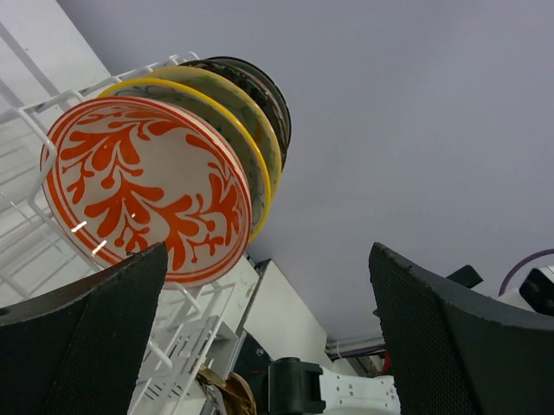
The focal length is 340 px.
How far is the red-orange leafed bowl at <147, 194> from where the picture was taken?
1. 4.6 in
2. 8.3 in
2. 8.3 in
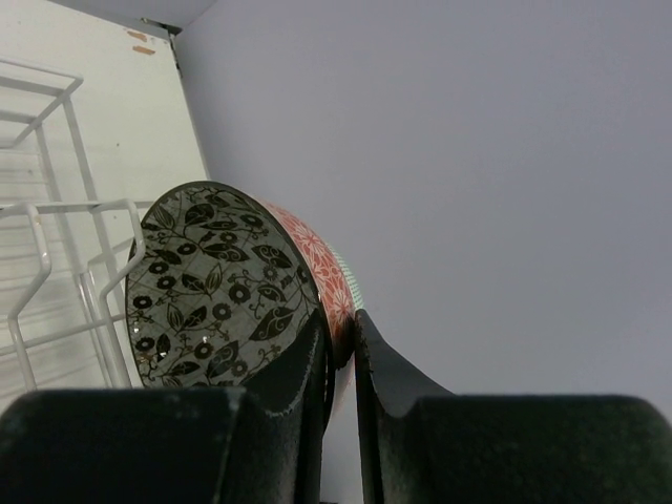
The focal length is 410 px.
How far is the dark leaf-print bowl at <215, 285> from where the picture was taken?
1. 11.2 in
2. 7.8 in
2. 7.8 in
